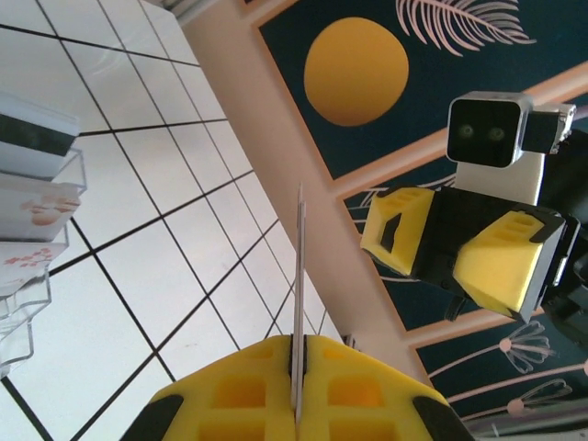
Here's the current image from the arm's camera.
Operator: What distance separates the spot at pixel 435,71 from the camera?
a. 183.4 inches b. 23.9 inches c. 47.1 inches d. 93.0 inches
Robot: b. 23.9 inches
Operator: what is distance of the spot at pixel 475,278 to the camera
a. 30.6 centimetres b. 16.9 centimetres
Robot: b. 16.9 centimetres
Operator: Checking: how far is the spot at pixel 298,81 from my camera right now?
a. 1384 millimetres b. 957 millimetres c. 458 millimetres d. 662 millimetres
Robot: d. 662 millimetres
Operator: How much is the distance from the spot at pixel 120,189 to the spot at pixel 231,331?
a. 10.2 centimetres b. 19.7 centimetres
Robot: b. 19.7 centimetres
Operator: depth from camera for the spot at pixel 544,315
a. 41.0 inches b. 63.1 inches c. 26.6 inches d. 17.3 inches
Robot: c. 26.6 inches
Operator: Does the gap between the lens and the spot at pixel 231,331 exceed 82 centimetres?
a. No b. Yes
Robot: a. No
